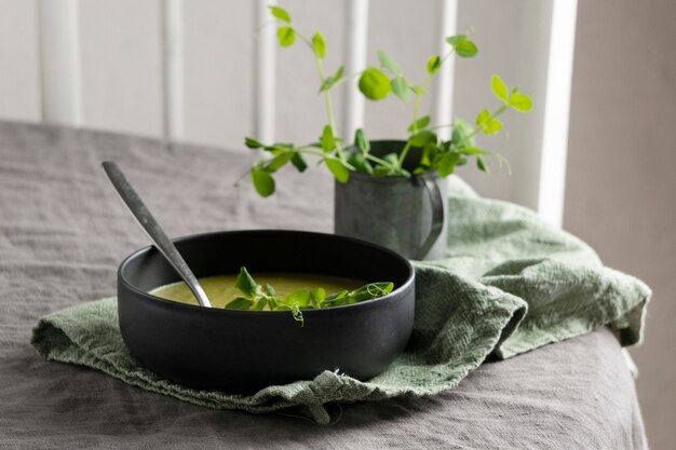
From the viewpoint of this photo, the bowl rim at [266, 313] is 87.3 cm away.
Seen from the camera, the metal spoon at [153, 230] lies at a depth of 97.6 cm.
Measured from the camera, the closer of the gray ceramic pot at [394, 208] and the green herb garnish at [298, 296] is the green herb garnish.
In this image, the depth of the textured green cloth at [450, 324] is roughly 99.0 cm.
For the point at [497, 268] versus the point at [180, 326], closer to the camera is the point at [180, 326].
